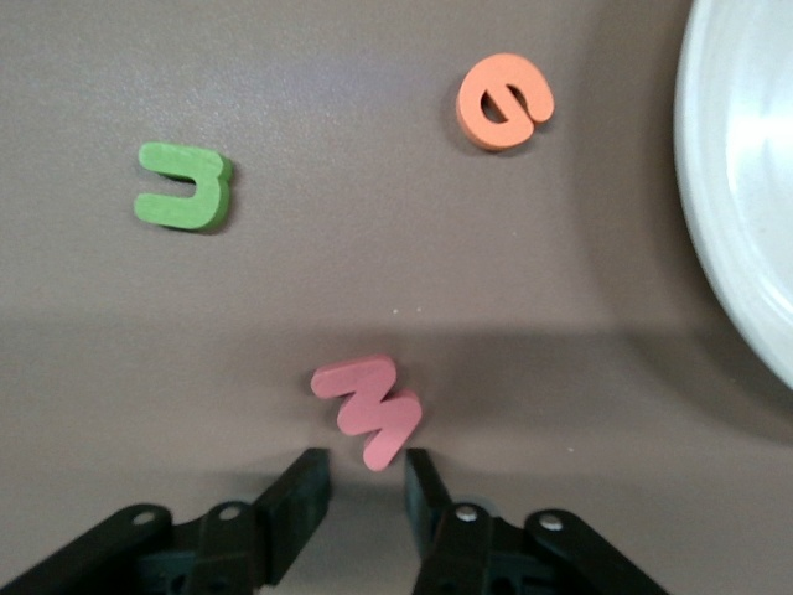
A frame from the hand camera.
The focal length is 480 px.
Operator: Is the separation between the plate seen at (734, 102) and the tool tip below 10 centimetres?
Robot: No.
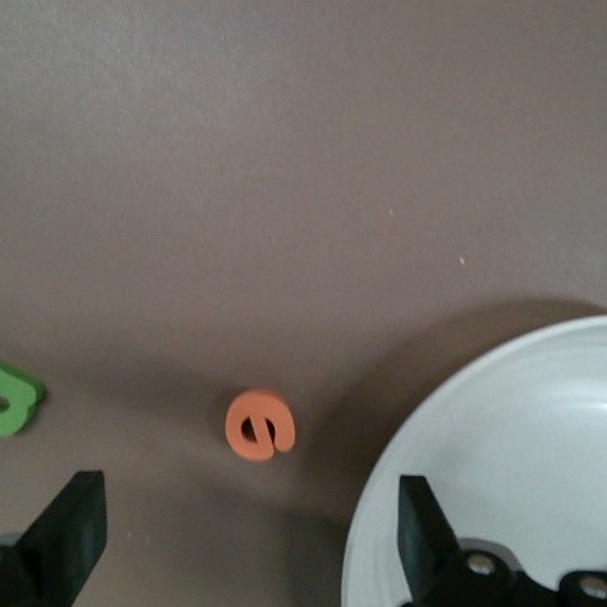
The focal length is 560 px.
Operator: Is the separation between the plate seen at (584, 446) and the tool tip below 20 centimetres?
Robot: Yes.
